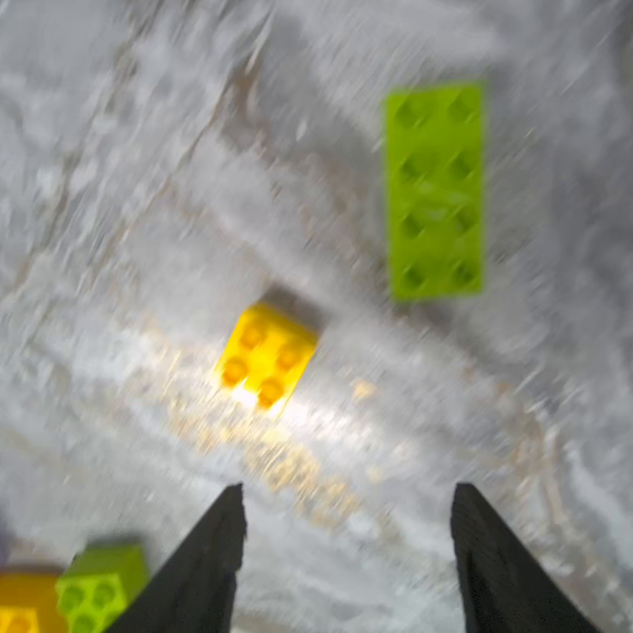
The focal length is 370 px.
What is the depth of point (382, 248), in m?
0.16
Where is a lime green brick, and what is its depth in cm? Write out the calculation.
Pixel: (435, 120)
Edges: (388, 193), (483, 190)
Span in the image = sqrt((483 - 388)^2 + (193 - 190)^2) = 95 px
Actual span: about 3.6 cm
Depth = focal length * actual span / span in the image = 370 * 3.6 / 95 = 14.0 cm
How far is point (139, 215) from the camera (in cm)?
16.1
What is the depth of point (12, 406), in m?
0.18
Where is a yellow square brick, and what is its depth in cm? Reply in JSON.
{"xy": [13, 604], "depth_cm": 18.5}
